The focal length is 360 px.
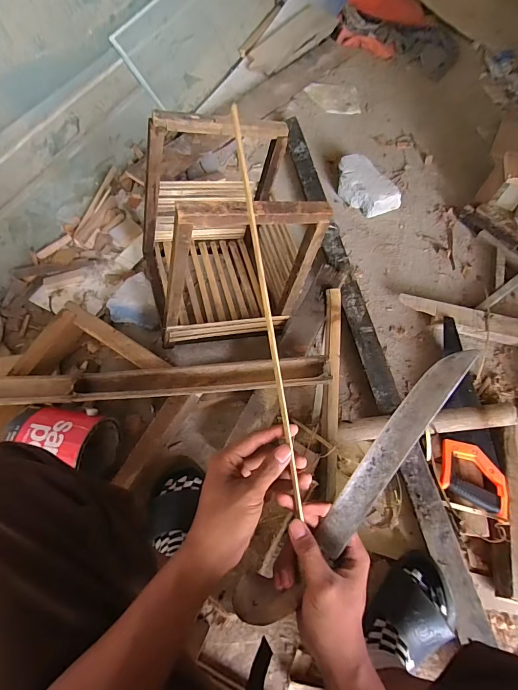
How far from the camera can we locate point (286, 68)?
1.381m

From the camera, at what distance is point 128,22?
1.120m

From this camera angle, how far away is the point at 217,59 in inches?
53.71

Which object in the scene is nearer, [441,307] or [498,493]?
[498,493]

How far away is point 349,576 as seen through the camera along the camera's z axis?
34.3 cm

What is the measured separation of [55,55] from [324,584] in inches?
53.46

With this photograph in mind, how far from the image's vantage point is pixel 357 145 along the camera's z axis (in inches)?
48.25

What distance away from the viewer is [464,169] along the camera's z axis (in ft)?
3.840

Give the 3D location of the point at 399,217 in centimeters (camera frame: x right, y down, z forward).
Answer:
(42.2, -38.4, 108.8)

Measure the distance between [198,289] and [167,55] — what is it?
2.987ft

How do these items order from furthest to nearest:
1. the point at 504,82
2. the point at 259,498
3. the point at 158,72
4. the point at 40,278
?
1. the point at 504,82
2. the point at 158,72
3. the point at 40,278
4. the point at 259,498

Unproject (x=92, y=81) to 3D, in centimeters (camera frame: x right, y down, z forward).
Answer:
(-49.5, -78.3, 107.6)

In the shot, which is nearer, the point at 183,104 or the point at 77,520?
the point at 77,520

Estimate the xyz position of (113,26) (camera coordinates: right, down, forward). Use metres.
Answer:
(-0.439, -0.962, 1.091)

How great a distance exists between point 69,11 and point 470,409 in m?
1.425

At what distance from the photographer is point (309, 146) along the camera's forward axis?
1.177 metres

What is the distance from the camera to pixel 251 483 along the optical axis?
0.348 meters

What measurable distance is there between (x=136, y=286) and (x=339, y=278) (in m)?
0.493

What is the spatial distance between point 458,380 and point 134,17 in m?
1.442

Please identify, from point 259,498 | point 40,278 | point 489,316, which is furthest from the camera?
point 40,278

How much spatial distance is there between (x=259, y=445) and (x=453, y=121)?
141.4cm

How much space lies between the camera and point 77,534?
0.357m
